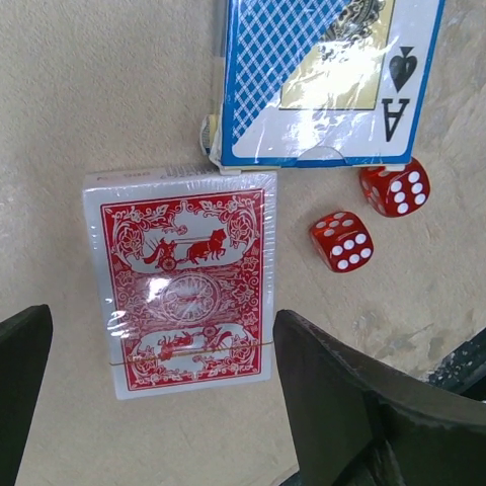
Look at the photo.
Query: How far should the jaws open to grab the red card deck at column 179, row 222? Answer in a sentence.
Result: The red card deck at column 179, row 222 has a width of 6.3 centimetres.
